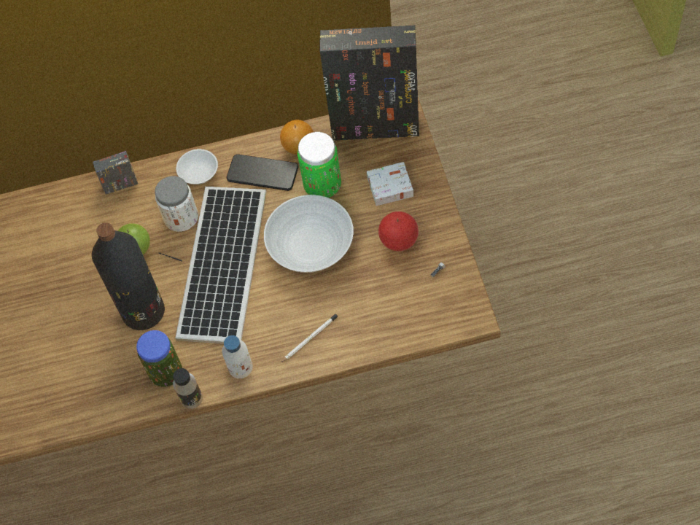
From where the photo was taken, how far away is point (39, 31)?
8.411 ft

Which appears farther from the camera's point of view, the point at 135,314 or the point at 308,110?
the point at 308,110

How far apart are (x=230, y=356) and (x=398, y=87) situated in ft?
2.120

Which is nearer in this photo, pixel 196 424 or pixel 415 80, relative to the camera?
pixel 415 80

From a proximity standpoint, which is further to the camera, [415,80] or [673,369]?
[673,369]

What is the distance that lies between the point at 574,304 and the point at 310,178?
3.554ft

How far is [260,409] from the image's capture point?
313.8 centimetres

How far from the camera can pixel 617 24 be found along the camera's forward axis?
369.9 centimetres

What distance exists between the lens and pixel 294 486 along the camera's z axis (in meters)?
3.025

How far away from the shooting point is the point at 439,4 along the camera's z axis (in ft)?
12.434

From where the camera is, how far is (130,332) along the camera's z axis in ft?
7.799

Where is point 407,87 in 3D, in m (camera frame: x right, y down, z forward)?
(0.116, -0.355, 2.420)

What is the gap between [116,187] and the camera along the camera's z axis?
8.333 ft

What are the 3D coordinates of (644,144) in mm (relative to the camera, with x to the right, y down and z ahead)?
(855, -341, 3469)

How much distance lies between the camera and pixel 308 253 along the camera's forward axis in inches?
95.87

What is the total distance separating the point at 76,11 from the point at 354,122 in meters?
0.635

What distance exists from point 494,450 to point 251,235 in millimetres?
975
